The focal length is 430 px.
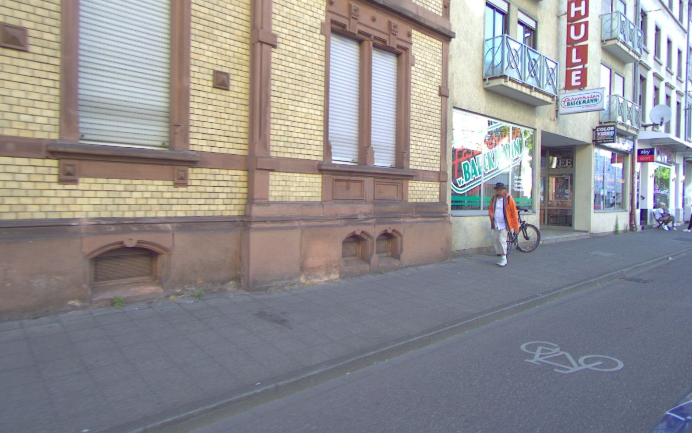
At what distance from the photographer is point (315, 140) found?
6695 millimetres

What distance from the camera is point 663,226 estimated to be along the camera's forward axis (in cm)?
2057

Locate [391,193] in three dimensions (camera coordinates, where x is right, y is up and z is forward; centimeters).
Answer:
(84, 40, 802)

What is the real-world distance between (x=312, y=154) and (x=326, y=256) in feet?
5.03

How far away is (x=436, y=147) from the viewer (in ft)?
29.1

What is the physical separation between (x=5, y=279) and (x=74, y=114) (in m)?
1.75

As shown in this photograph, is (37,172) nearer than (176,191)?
Yes

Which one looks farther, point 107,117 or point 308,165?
point 308,165

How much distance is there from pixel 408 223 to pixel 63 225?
5.52 metres

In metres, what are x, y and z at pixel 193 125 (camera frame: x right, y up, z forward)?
(-1.97, 1.13, 5.49)

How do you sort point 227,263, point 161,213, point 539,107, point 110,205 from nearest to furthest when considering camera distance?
point 110,205 < point 161,213 < point 227,263 < point 539,107

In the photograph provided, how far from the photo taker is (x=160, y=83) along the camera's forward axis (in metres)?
5.38

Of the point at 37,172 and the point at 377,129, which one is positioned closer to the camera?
the point at 37,172

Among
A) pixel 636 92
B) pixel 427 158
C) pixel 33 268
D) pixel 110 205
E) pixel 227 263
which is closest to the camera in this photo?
pixel 33 268

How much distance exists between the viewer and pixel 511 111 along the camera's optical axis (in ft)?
37.1

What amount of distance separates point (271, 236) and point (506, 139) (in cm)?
769

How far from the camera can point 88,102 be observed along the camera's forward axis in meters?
4.80

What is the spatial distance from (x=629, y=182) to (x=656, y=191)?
3822mm

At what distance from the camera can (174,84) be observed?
211 inches

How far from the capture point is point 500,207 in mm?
9011

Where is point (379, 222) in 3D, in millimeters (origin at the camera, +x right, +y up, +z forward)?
(567, -99, 7582)

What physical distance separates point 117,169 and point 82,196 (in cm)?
46

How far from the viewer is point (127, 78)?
16.7ft
